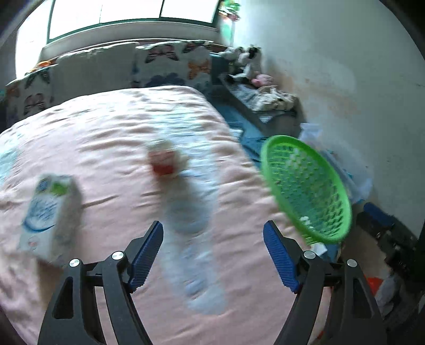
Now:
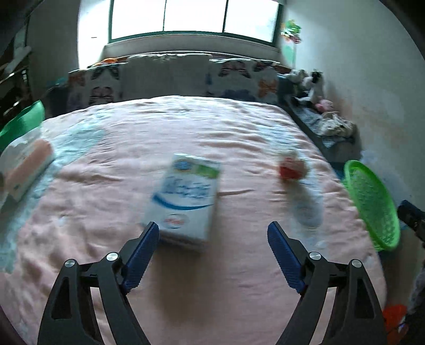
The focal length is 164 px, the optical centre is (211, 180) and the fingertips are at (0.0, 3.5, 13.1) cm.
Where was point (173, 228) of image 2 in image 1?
[32, 249]
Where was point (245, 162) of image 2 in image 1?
[118, 162]
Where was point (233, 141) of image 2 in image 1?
[113, 139]
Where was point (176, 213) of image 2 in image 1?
[34, 235]
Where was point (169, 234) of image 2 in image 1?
[34, 254]
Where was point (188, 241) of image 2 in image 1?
[44, 261]
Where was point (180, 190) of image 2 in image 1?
[38, 212]
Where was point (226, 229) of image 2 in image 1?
[85, 245]
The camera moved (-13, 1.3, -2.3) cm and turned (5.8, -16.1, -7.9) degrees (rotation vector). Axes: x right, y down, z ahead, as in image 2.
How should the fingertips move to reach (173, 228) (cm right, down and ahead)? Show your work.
Match in image 1: (32, 249)
Lens distortion: too large to triangulate
Estimated depth ≈ 13.9 cm
Right of the camera ≈ -3.4 cm
Down from the camera ≈ 4.3 cm
From the fingertips = (right, down, depth) − fingertips = (-3.4, 4.3, 13.9) − (0.0, 3.5, 13.1) = (-3.4, 0.8, 0.8) cm
Would closing now pinch that exact spot? maybe
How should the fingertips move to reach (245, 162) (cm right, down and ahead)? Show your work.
Match in image 1: (118, 162)
Lens distortion: too large to triangulate
Estimated depth ≈ 27.7 cm
Right of the camera ≈ 5.7 cm
Down from the camera ≈ -3.2 cm
From the fingertips = (right, down, depth) − fingertips = (5.7, -3.2, 27.7) − (0.0, 3.5, 13.1) = (5.7, -6.7, 14.6) cm
Would closing now pinch that exact spot? no
